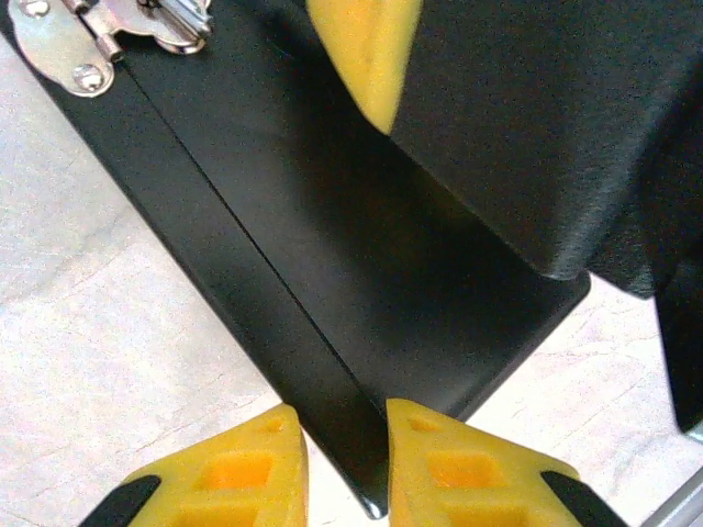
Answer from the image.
Q1. farther from camera: the spot at pixel 483,437 than the spot at pixel 278,243? Answer in JSON.
A1. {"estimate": false}

Q2. Give me the range from the camera to the spot at pixel 60,165. Measure in cm. Answer in JSON.
A2. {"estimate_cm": 24}

Q3. Say the depth of the spot at pixel 99,363. Measure in cm. Answer in JSON.
A3. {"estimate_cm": 24}

Q4. What is the depth value of the spot at pixel 58,372? Measure in cm. Answer in JSON.
A4. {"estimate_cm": 23}

Q5. Camera distance of the spot at pixel 325,474? Measure in cm. Answer in JSON.
A5. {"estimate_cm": 27}

Q6. How far is the spot at pixel 20,193 from where the picture was taken? Measure in cm. Answer in JSON.
A6. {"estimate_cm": 23}

